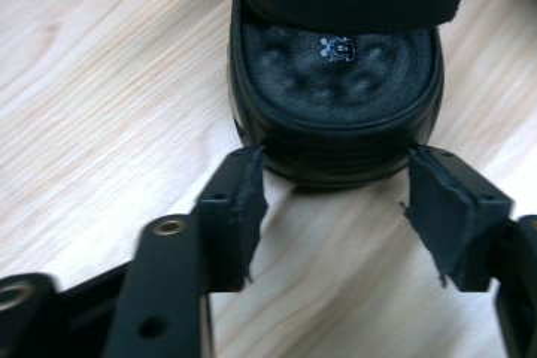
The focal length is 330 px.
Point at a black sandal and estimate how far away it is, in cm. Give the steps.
Position in the image: (336, 63)
Edges: (231, 93), (440, 93)
Apparent size = 440 − 231 = 209 px
Actual size ≈ 6.1 cm
Distance from the camera = focal length × actual size / apparent size = 330 × 6.1 / 209 = 9.6 cm
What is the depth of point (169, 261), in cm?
6.1
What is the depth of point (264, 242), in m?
0.111
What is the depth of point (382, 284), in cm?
10.4
